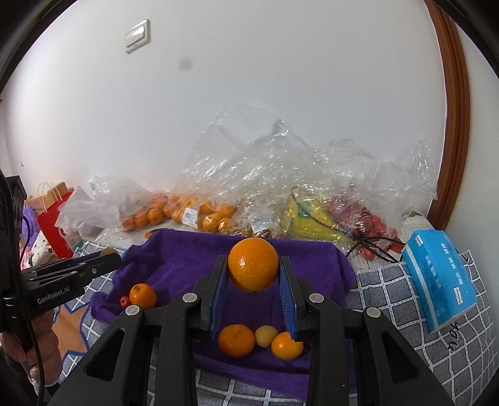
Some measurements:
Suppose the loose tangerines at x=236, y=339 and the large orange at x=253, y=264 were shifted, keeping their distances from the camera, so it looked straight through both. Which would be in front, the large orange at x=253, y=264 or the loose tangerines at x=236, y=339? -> the large orange
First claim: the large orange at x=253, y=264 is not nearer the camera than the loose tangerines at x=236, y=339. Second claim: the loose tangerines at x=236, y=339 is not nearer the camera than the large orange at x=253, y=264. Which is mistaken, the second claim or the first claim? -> the first claim
